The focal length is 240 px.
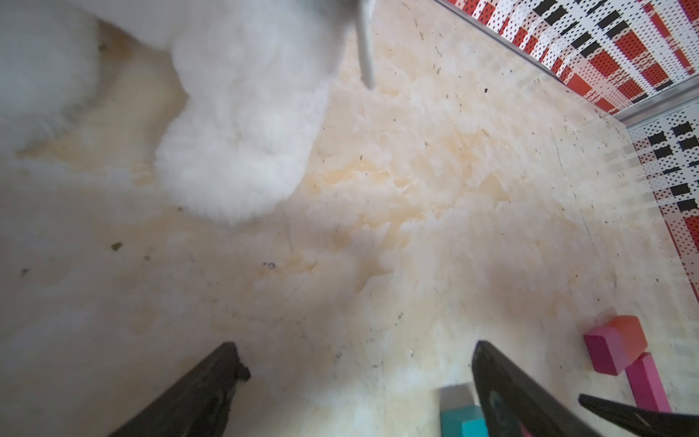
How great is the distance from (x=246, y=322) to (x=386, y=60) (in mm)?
195

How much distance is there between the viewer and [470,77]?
0.25 metres

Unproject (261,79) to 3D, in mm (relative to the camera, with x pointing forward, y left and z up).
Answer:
(67, 25, 35)

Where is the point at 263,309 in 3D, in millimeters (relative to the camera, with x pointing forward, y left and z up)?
(109, 40, -39)

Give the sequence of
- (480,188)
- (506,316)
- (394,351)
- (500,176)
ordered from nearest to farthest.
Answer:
(394,351) → (506,316) → (480,188) → (500,176)

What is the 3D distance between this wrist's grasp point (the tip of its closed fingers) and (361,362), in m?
0.03

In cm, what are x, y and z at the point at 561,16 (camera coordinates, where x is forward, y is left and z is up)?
(36.6, -31.1, 28.0)

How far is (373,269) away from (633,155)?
0.67 m

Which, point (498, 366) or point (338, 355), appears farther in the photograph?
point (338, 355)

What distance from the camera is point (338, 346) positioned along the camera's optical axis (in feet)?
0.39

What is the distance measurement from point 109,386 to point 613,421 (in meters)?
0.26

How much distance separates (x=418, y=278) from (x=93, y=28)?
6.90 inches

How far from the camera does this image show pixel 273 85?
6.9cm

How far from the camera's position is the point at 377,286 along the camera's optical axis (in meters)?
0.14

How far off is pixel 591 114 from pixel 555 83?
11.5cm

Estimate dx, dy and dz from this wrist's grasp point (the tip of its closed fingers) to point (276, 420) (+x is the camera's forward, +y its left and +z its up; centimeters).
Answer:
(0.5, 3.2, -2.8)

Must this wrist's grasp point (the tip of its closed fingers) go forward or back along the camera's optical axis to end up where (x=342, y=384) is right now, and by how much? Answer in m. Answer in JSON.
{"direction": "forward", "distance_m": 0.021}

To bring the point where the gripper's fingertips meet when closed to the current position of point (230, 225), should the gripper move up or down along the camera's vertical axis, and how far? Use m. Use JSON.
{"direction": "up", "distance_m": 0.046}

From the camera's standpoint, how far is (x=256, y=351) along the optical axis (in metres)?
0.10

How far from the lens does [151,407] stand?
64 millimetres

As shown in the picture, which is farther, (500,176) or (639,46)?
(639,46)

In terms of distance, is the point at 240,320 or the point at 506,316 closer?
the point at 240,320

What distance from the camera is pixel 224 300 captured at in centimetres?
10.3

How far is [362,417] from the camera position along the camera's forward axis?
0.382 feet

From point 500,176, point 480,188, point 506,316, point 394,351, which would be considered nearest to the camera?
point 394,351

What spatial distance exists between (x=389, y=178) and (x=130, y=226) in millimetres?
133

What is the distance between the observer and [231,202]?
0.10 m
